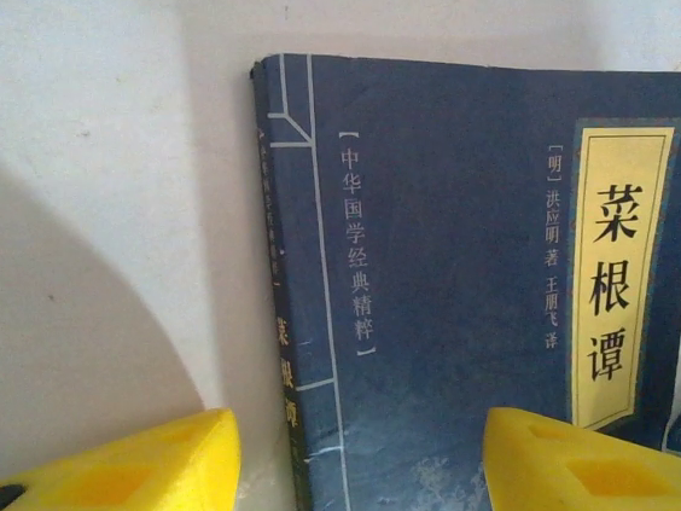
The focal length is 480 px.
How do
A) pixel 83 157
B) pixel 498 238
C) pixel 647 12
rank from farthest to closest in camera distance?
pixel 647 12 > pixel 498 238 > pixel 83 157

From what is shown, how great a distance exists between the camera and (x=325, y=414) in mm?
98

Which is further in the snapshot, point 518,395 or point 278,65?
point 518,395

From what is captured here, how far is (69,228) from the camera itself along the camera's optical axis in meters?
0.083

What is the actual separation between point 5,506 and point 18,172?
1.99 inches

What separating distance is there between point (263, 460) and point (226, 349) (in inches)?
1.04

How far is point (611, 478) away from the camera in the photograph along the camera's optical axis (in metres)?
0.070

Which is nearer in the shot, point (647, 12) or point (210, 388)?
point (210, 388)

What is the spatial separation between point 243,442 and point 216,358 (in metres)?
0.019

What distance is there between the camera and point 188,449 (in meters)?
0.075

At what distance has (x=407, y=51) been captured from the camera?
0.124 meters

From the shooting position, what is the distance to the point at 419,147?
10.2cm

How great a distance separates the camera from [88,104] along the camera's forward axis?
8.5cm

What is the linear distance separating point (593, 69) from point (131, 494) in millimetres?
189

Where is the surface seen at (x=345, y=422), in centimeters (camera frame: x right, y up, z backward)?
(0.1, -3.5, -10.0)

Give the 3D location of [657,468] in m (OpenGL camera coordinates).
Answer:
(0.045, -0.030, -0.065)

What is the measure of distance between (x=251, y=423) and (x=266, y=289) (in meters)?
0.029

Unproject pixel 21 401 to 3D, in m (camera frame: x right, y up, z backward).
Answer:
(-0.053, -0.024, -0.080)

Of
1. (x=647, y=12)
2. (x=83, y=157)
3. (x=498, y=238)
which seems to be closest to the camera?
(x=83, y=157)

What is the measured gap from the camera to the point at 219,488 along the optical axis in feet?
0.273

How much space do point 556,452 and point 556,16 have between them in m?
0.147

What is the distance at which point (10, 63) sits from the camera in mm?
79
